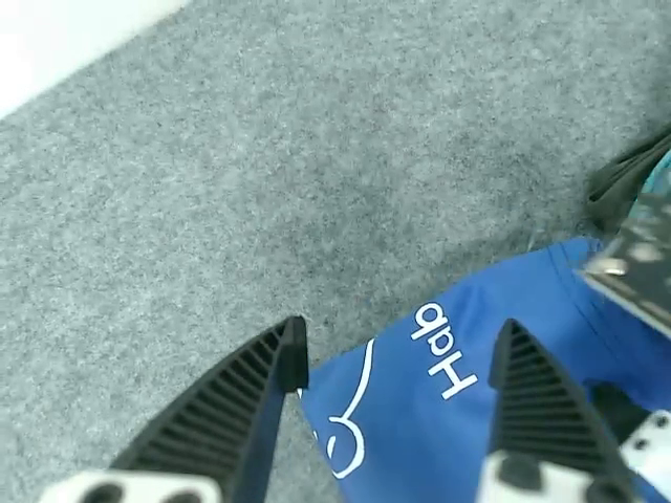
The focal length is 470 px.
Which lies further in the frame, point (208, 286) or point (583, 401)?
point (208, 286)

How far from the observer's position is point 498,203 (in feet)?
0.924

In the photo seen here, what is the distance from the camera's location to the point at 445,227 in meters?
0.279

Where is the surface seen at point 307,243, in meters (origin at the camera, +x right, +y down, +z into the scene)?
(-0.016, -0.005, 0.280)

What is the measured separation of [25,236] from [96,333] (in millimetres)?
80

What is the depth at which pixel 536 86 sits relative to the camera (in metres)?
0.302

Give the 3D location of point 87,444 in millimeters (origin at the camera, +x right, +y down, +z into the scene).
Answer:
(-132, 103, 254)

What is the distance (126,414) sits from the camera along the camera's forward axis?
25.8cm

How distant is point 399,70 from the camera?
12.23 inches

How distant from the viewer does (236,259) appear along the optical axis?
280 millimetres

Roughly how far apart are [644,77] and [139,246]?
33.2cm

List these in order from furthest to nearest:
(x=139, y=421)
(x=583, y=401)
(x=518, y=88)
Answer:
(x=518, y=88) > (x=139, y=421) > (x=583, y=401)

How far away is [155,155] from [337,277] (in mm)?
141

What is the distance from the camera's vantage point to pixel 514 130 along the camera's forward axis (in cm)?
29.4

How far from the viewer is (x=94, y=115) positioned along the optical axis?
0.313 m

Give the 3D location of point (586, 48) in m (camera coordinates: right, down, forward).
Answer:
(0.164, -0.132, 0.308)

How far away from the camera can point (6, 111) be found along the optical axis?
0.316 meters

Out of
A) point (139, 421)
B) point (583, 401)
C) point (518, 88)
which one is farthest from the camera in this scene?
point (518, 88)

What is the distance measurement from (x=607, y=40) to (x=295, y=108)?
20.8cm

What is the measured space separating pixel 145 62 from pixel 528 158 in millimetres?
259

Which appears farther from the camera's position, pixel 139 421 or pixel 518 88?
pixel 518 88
